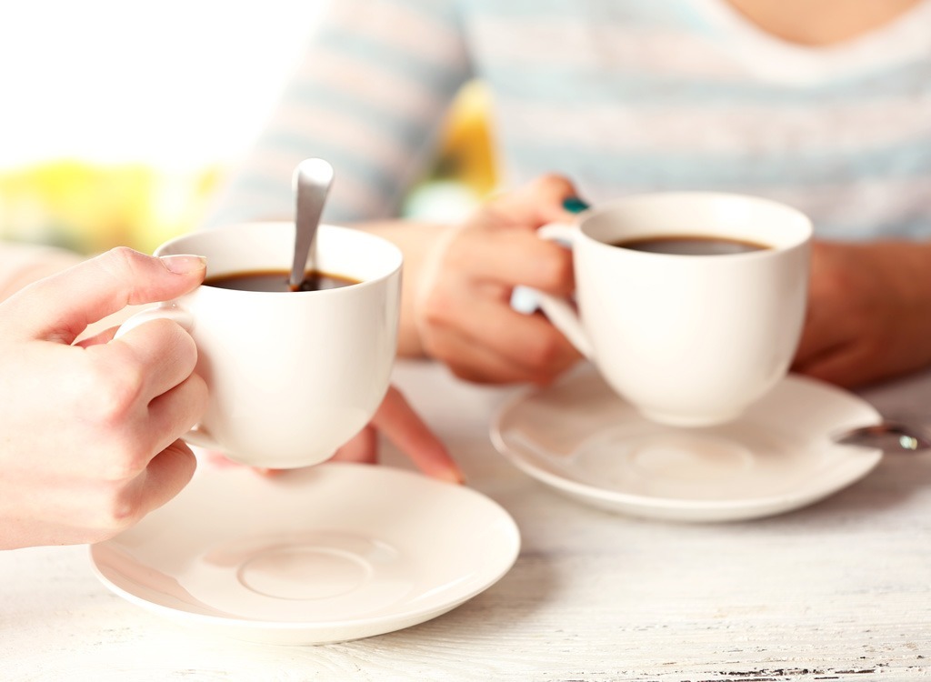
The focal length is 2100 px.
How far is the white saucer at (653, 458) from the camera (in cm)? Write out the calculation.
Opposite edges: (491, 429), (883, 456)
True size across the line of sight: about 15.7 cm
Size in pixels = sqrt((883 - 491)^2 + (456 - 429)^2) = 393 px
Depth = focal length * true size / size in pixels = 2100 * 15.7 / 393 = 83.9 cm
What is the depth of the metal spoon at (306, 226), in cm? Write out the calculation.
Opposite edges: (325, 160), (290, 290)
True size across the line of sight: about 4.8 cm
Size in pixels = sqrt((325 - 290)^2 + (290 - 160)^2) = 135 px
Depth = focal length * true size / size in pixels = 2100 * 4.8 / 135 = 74.7 cm
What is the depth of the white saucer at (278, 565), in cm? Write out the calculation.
Opposite edges: (89, 555), (519, 555)
True size across the line of sight: about 15.2 cm
Size in pixels = 519 - 89 = 430 px
Depth = focal length * true size / size in pixels = 2100 * 15.2 / 430 = 74.2 cm
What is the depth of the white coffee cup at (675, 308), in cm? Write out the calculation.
Opposite edges: (537, 301), (806, 301)
True size across the line of sight: about 10.1 cm
Size in pixels = 806 - 537 = 269 px
Depth = focal length * true size / size in pixels = 2100 * 10.1 / 269 = 78.8 cm
